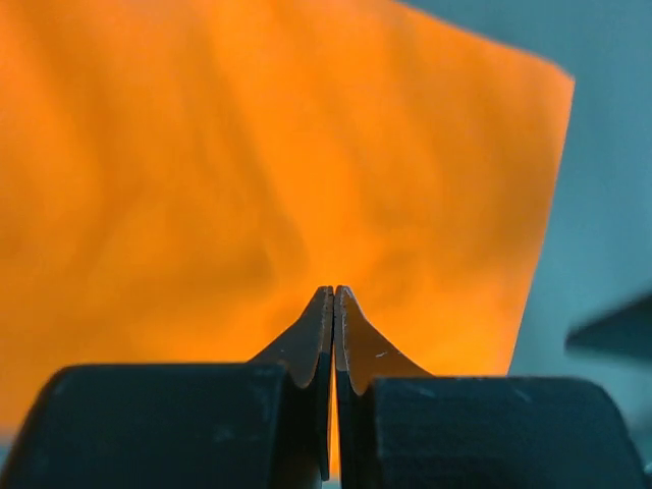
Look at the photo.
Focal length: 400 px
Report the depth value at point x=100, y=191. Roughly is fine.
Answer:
Roughly 6in.
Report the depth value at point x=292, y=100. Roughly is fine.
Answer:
Roughly 8in.
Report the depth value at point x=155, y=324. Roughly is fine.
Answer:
Roughly 7in.
